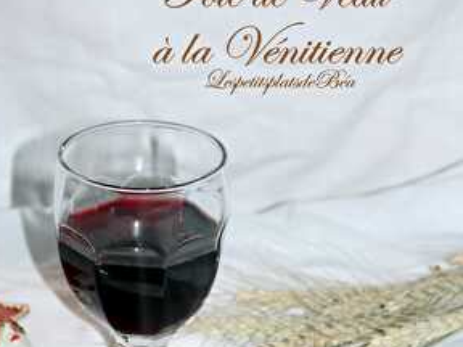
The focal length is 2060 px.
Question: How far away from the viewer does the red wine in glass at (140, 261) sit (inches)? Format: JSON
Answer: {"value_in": 41.4}

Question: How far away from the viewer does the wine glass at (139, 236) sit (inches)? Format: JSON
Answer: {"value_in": 42.0}

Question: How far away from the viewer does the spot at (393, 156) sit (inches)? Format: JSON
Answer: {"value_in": 54.1}

